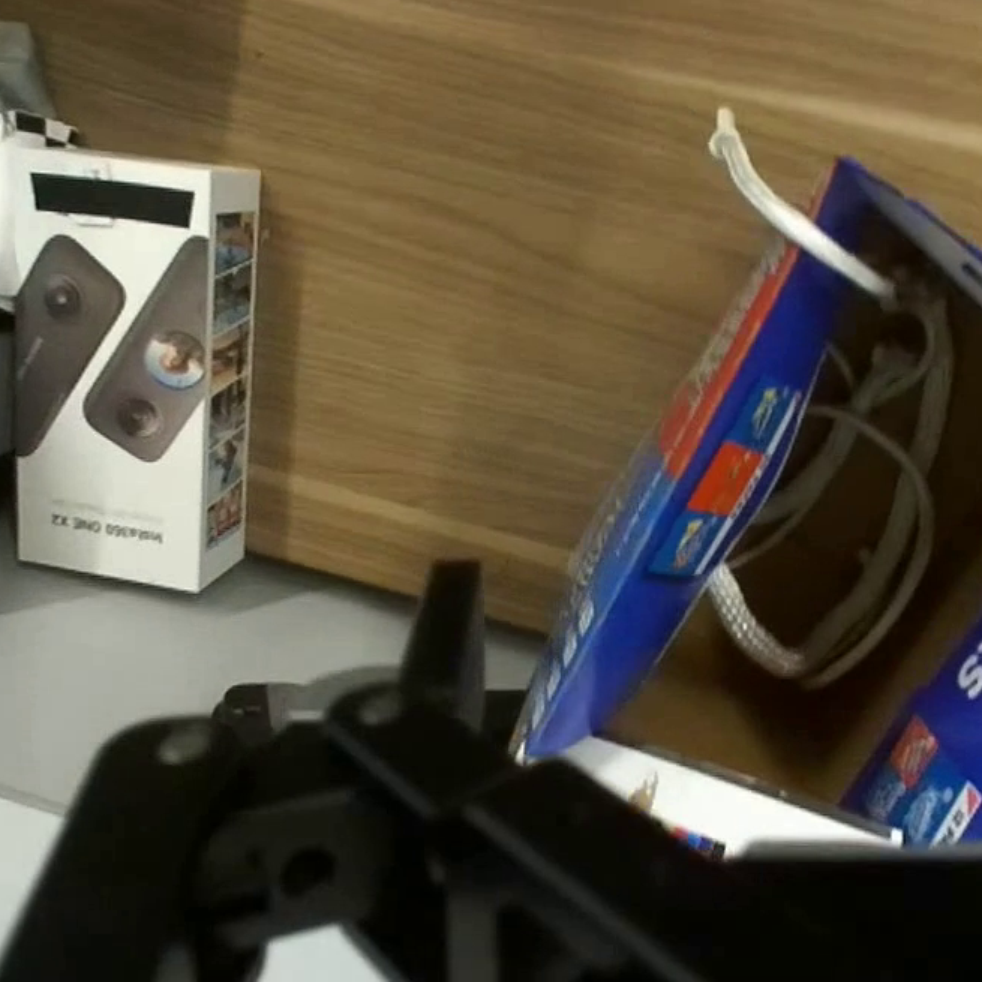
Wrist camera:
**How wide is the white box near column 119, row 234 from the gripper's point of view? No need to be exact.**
The real-world width of the white box near column 119, row 234 is close to 13 cm.

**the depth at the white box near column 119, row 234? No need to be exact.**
The white box near column 119, row 234 sits 58 cm from the camera.

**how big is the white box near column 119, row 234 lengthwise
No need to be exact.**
The estimated length of the white box near column 119, row 234 is 24 cm.

